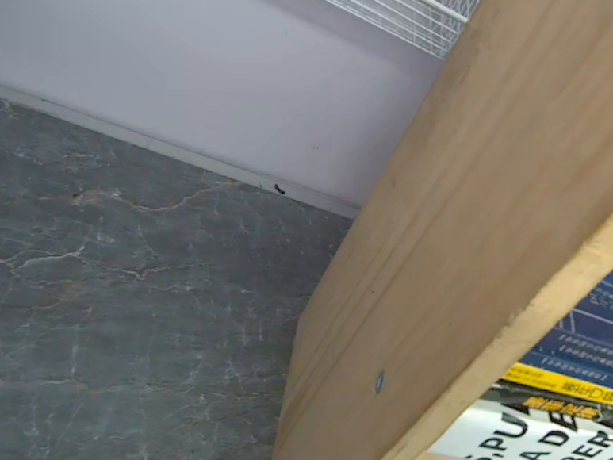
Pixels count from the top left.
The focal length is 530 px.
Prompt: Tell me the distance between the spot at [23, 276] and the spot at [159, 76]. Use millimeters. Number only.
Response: 199

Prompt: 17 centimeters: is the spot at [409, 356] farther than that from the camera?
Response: yes

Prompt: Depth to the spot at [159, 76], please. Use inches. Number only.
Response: 22.6

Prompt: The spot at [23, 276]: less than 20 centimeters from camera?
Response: no

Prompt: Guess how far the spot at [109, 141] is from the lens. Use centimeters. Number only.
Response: 58.4

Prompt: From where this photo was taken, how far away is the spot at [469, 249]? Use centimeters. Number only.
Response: 20.4

